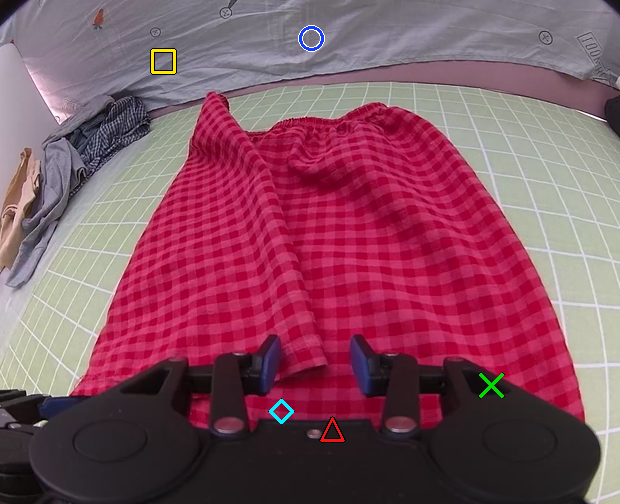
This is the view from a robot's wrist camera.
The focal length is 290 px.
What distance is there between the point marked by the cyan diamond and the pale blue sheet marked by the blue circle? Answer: The distance is about 21.0 in.
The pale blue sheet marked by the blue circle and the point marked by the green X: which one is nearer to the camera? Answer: The point marked by the green X is the nearer one.
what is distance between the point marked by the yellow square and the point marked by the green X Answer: Best guess: 30.1 in.
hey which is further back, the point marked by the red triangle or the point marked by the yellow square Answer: Probably the point marked by the yellow square.
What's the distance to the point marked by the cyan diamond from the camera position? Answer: Estimated at 5.1 in.
